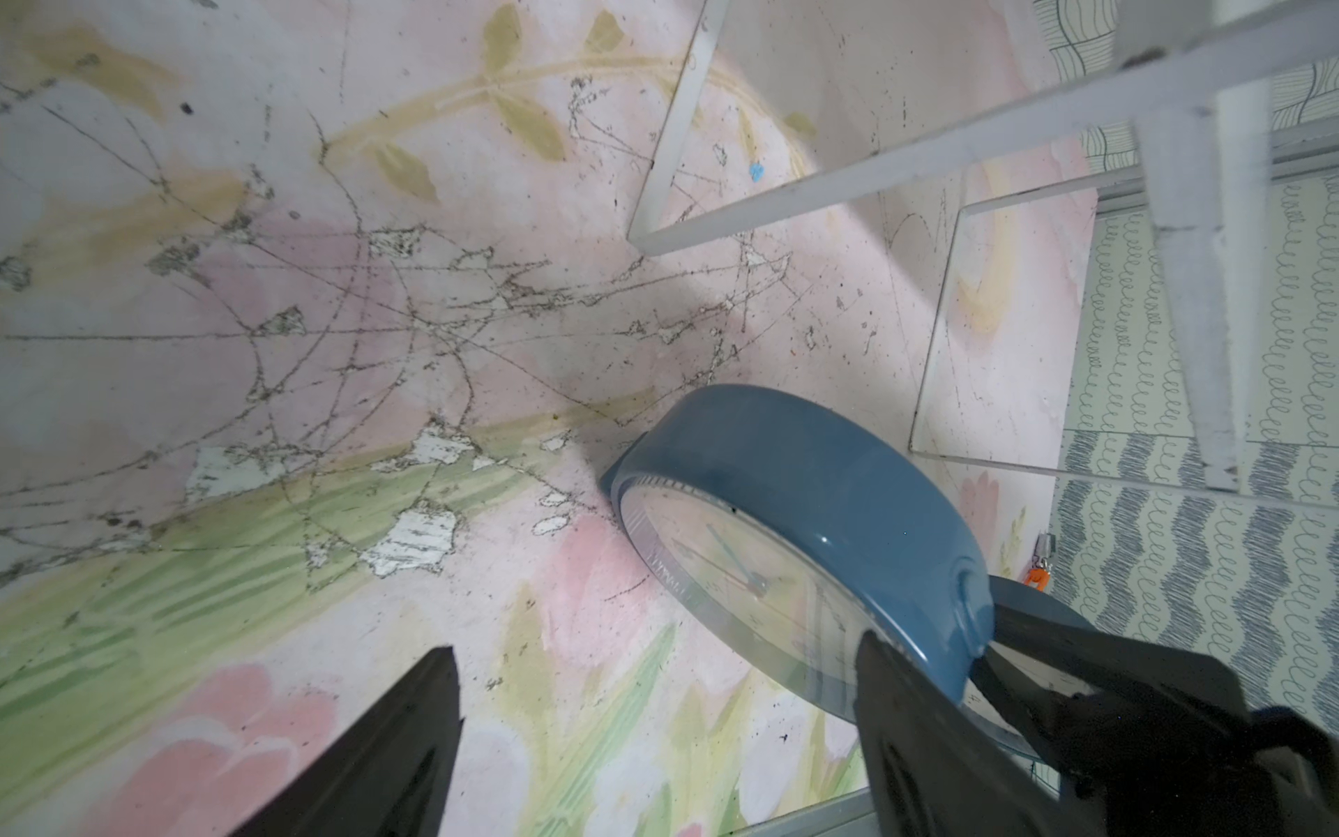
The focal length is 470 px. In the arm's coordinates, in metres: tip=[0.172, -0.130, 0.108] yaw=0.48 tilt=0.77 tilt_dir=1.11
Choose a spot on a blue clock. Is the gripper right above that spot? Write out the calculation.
Blue clock: pixel (792, 530)
Spot straight below the gripper: (495, 545)
Gap right in the picture ~ 0.037 m
Gap up in the picture ~ 0.023 m
Picture right, in the arm's axes = (cos(yaw), sin(yaw)) = (cos(0.48), sin(0.48)) = (0.887, 0.462)
Picture up, in the arm's axes = (-sin(yaw), cos(yaw)) = (-0.462, 0.887)
Move = gap right * picture right + gap up * picture up = 0.037 * (0.887, 0.462) + 0.023 * (-0.462, 0.887) = (0.022, 0.037) m
Target = tip + move = (0.172, -0.130) + (0.022, 0.037) = (0.194, -0.093) m
Distance to move = sqrt(0.022**2 + 0.037**2) = 0.043 m
Lined up (within 0.02 m)? 0.043 >= 0.02, so no
